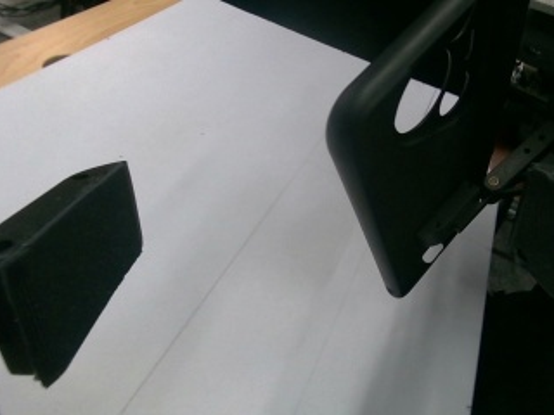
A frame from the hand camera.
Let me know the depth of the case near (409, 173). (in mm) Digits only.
151
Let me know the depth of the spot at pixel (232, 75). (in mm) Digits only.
468
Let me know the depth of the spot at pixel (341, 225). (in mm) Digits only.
341
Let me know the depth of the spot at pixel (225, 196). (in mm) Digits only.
343
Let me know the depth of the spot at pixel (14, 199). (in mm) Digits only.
311
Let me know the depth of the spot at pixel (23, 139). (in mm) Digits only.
353
